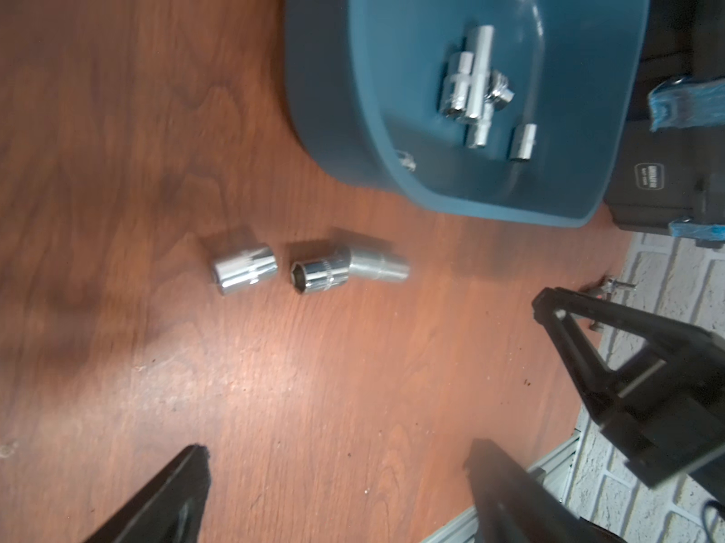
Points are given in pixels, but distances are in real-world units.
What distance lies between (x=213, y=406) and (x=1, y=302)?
3.41 inches

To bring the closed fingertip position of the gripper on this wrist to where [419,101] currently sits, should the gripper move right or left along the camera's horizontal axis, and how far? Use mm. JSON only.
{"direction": "right", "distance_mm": 40}

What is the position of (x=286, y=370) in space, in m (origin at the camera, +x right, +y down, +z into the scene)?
(-0.043, 0.052, 0.168)

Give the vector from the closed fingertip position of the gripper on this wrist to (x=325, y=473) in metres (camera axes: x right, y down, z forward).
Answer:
(-0.020, 0.078, 0.110)

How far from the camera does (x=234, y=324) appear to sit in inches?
5.62

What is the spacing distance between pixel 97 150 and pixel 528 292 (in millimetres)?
382

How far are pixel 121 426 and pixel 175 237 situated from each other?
0.077 m

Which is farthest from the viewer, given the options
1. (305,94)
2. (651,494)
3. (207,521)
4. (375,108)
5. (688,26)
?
(651,494)

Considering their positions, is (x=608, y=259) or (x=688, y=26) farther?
(x=608, y=259)

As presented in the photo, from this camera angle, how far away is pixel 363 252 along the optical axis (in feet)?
0.552

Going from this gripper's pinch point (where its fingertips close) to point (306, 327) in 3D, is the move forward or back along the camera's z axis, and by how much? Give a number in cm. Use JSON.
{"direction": "forward", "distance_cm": 7.7}

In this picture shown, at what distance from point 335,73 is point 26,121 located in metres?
0.097

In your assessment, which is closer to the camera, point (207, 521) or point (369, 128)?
point (369, 128)

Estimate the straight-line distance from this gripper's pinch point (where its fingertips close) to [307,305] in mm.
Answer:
86

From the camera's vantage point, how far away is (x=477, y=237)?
26.6 cm

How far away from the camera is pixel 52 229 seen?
0.096m

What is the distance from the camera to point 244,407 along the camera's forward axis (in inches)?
6.10

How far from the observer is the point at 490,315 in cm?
31.0

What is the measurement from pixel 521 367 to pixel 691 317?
0.421 m

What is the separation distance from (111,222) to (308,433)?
150mm

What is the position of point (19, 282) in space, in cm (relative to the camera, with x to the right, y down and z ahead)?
(-11.3, 0.3, 9.3)

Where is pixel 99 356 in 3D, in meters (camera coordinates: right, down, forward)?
(-0.102, 0.031, 0.110)

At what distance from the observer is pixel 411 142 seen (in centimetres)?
19.2

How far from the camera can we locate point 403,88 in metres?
0.179

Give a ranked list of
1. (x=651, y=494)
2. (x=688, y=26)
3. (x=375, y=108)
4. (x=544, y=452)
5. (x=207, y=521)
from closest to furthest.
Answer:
(x=375, y=108)
(x=207, y=521)
(x=688, y=26)
(x=544, y=452)
(x=651, y=494)

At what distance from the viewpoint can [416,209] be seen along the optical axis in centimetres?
21.1

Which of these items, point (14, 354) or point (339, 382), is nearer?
point (14, 354)
